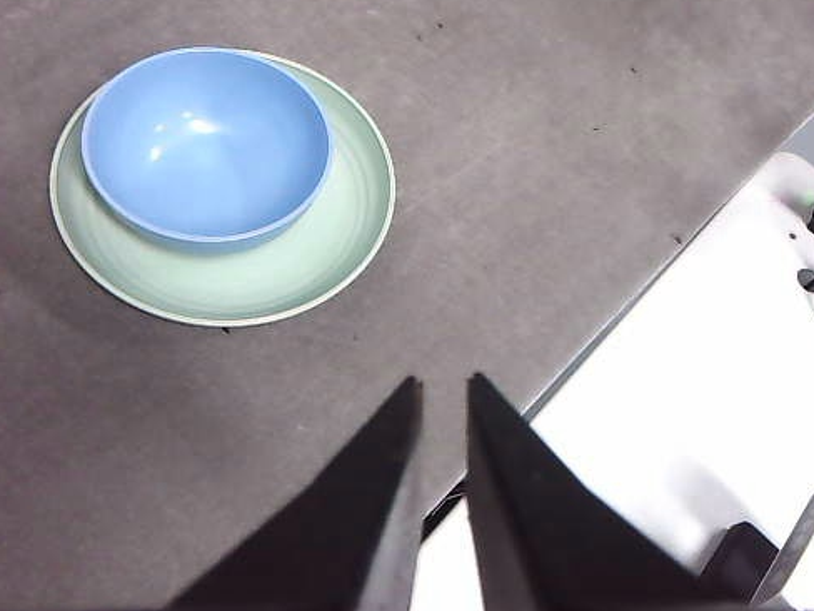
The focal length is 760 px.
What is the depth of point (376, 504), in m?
0.082
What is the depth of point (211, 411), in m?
0.414
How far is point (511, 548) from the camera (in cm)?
8.1
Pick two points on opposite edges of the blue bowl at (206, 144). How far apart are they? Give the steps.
Real span ≈ 13.4 cm
Edges: (99, 94), (311, 200)
Apparent span = √((311 − 99)² + (200 − 94)²) = 237 px
